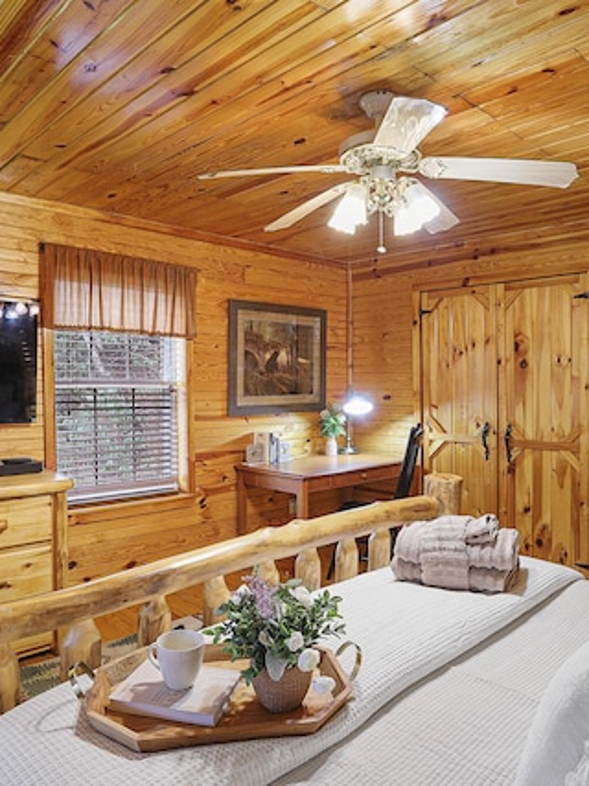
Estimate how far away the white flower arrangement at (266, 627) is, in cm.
124.9
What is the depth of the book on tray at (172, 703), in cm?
128.0
